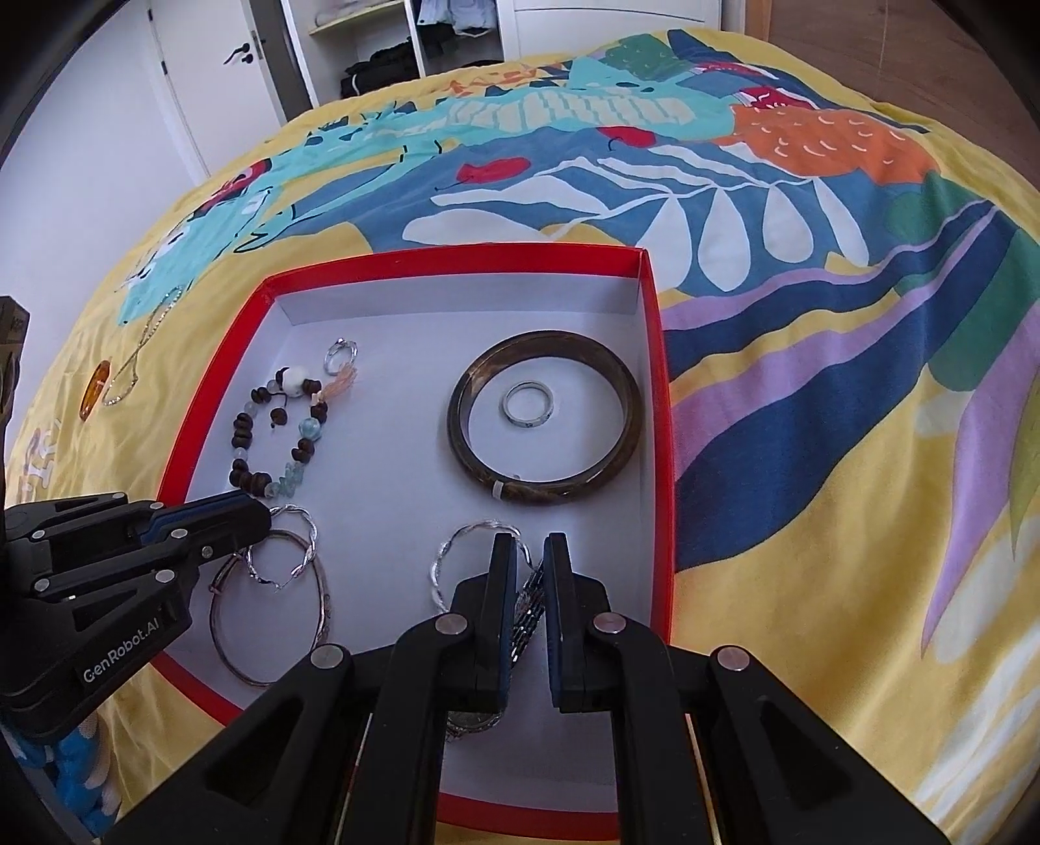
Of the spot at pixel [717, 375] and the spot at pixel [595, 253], the spot at pixel [717, 375] is lower.
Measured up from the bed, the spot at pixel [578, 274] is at 2 cm.
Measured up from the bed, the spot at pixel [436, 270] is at 2 cm.
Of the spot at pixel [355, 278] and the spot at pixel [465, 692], the spot at pixel [355, 278] is lower.
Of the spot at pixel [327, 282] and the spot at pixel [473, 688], the spot at pixel [327, 282] is lower.
